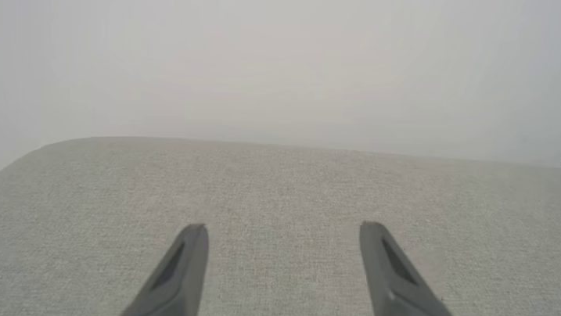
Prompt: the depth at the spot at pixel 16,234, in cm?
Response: I'd estimate 32.9 cm.

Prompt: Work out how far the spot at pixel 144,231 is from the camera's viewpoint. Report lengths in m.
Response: 0.326 m, roughly.

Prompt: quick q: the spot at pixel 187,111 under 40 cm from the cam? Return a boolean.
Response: False

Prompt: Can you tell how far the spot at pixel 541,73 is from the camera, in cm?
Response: About 66.5 cm from the camera.

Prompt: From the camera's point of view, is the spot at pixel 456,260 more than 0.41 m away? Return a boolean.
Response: False

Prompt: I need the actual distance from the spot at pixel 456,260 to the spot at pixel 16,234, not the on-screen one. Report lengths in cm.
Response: About 36.8 cm.

